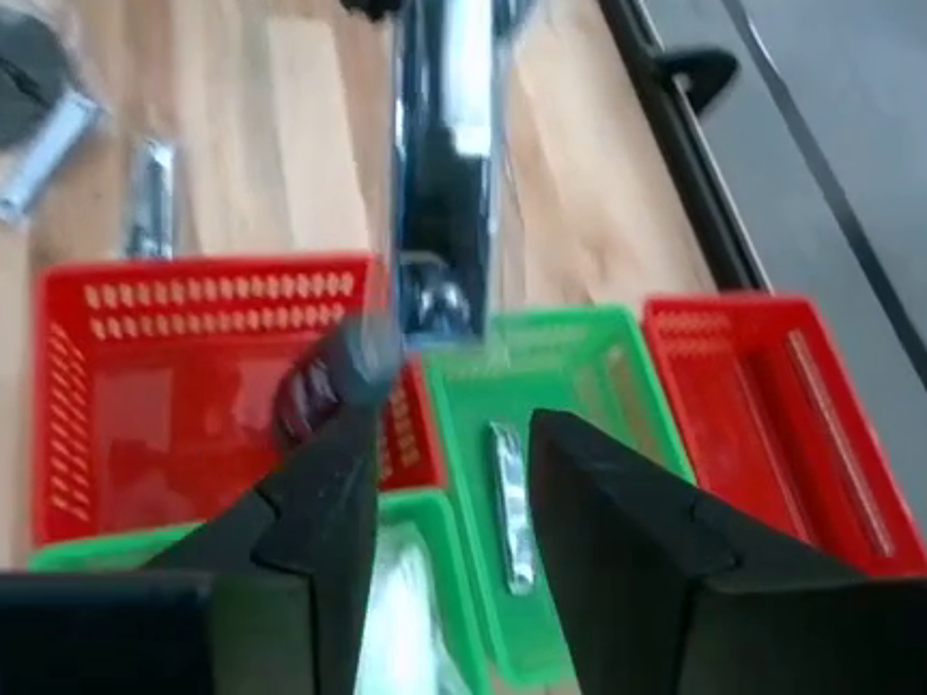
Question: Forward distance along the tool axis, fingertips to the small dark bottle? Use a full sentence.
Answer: Depth-wise, along the approach, the small dark bottle lies in front of the fingers by 121 millimeters.

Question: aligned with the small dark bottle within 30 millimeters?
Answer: No

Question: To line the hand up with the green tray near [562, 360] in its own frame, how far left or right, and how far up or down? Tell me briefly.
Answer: Move the gripper 81 millimeters right and 98 millimeters down.

